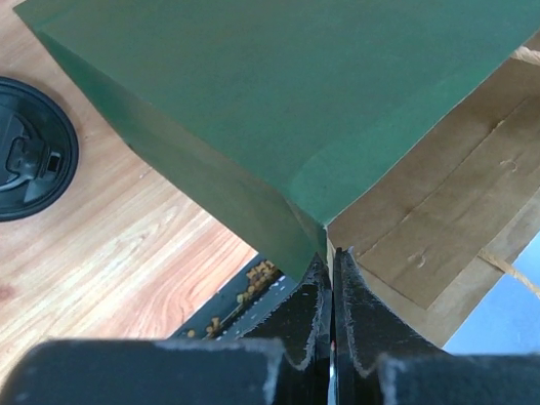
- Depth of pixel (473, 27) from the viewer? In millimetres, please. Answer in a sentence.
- Seen from the camera, pixel (473, 27) lies at a depth of 132 mm.
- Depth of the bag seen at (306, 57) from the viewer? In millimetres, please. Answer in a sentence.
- Seen from the camera, the bag seen at (306, 57) lies at a depth of 145 mm.
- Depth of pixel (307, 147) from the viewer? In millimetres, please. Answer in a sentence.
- Seen from the camera, pixel (307, 147) lies at a depth of 126 mm.
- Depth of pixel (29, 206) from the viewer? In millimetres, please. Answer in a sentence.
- Seen from the camera, pixel (29, 206) lies at a depth of 322 mm.
